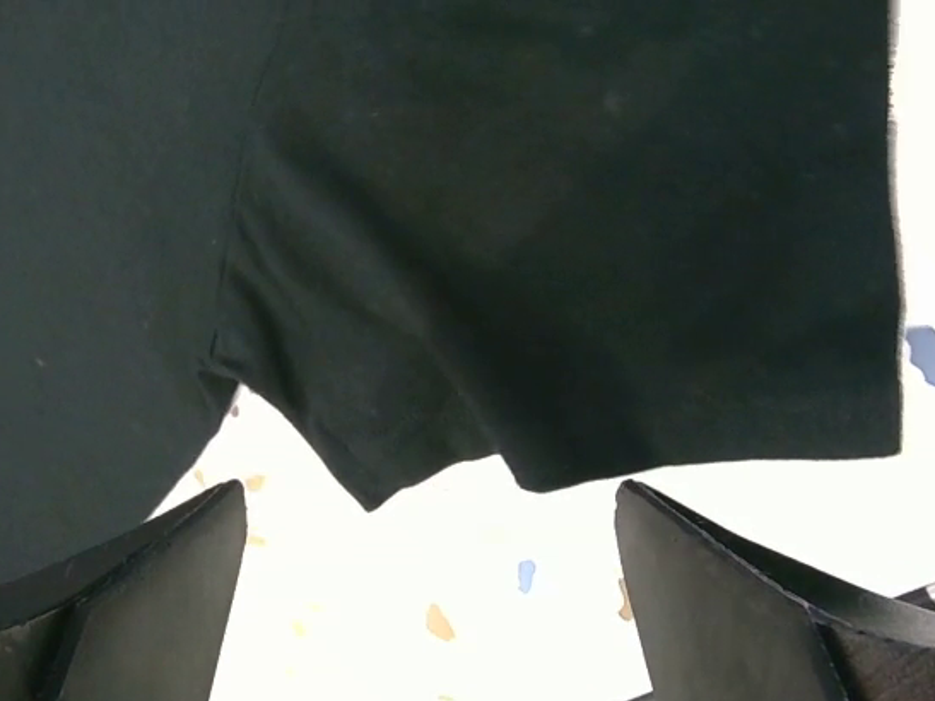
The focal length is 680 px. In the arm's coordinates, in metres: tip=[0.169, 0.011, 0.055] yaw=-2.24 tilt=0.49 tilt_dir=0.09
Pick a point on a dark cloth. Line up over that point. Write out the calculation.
Dark cloth: at (571, 236)
Spot straight below the gripper: (488, 402)
Gap right in the image ≈ 0.019 m
Gap up in the image ≈ 0.048 m
Image right, in the arm's axes = (cos(yaw), sin(yaw)) = (cos(-2.24), sin(-2.24)) = (-0.620, -0.784)
Image up, in the arm's axes = (-sin(yaw), cos(yaw)) = (0.784, -0.620)
Move = gap right · image right + gap up · image up = 0.019 · (-0.620, -0.784) + 0.048 · (0.784, -0.620) = (0.026, -0.045) m
Goal = tip + move = (0.169, 0.011) + (0.026, -0.045) = (0.195, -0.034) m
Distance to move = √(0.026² + (-0.045)²) = 0.052 m
Lined up to begin with (within 0.02 m)? 0.052 ≥ 0.02, so no
